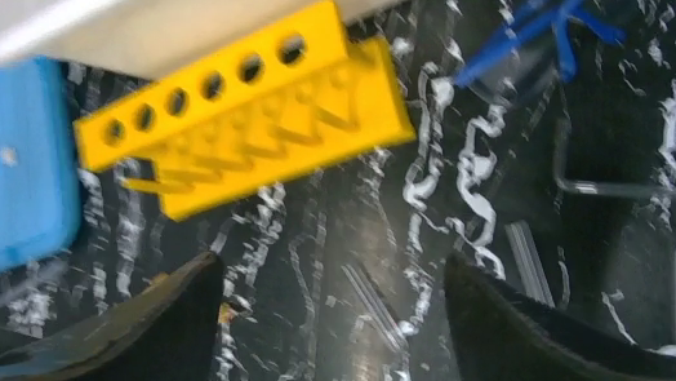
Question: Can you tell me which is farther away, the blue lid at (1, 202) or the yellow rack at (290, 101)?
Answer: It would be the blue lid.

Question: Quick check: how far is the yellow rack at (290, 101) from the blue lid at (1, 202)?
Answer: Looks like 0.380 metres.

